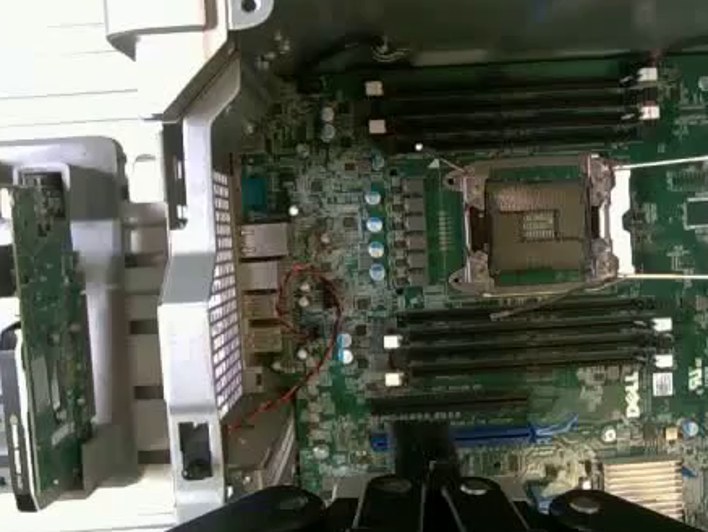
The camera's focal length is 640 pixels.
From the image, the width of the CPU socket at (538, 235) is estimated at 7.9 centimetres.
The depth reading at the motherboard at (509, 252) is 35.9 centimetres.
